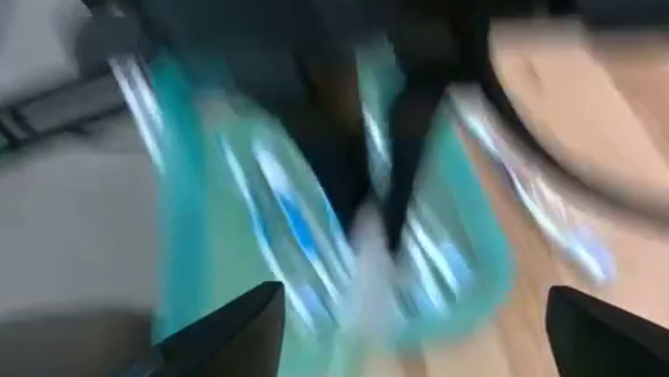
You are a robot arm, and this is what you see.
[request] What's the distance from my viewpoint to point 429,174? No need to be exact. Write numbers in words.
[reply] Thirty-three centimetres
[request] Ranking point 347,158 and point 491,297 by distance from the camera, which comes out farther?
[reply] Point 491,297
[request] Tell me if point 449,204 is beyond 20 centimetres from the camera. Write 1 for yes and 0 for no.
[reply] 1
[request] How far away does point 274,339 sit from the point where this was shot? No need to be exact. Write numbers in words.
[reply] Ten centimetres
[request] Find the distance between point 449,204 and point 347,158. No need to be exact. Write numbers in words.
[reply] Seventeen centimetres
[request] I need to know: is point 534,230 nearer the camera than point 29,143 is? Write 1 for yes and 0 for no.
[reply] 1
